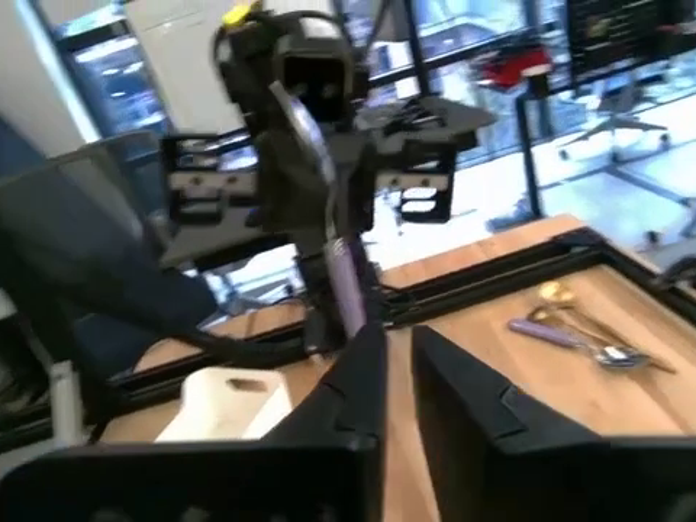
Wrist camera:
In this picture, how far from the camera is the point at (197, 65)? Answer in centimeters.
About 285.5 centimeters
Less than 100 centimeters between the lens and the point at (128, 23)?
Nope
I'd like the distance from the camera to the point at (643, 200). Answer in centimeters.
About 247.5 centimeters
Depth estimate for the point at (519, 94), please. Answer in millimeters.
About 2229 millimeters
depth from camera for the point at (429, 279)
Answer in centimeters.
About 70.8 centimeters
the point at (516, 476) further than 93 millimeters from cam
Nope
